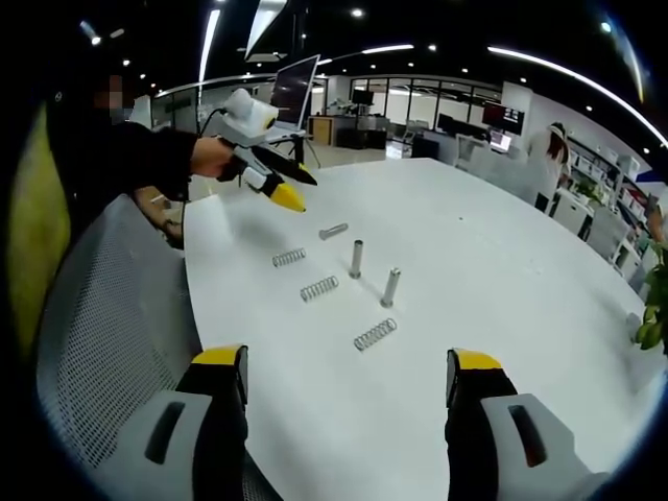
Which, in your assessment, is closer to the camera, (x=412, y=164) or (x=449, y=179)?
(x=449, y=179)

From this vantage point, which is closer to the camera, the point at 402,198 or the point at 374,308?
the point at 374,308

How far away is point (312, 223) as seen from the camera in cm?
43.2

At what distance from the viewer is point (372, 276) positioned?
322mm

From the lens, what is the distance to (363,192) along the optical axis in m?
0.578

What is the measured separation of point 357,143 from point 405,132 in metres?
1.383

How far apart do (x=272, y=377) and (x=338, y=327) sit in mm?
96

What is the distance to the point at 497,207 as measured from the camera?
620 mm

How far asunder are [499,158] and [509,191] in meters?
0.195

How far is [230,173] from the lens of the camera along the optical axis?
307 millimetres

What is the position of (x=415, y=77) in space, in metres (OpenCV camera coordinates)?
(2.024, -4.934, 4.457)

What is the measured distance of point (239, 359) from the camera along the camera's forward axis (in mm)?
69

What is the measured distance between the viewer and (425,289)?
30.5 cm

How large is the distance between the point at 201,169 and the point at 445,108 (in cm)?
657.6

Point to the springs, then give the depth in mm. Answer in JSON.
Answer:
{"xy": [320, 289], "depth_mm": 297}

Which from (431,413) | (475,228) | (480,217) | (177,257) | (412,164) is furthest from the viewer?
(412,164)

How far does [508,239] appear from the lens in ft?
1.460

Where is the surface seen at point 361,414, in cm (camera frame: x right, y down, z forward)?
(1.7, 15.1, 16.8)
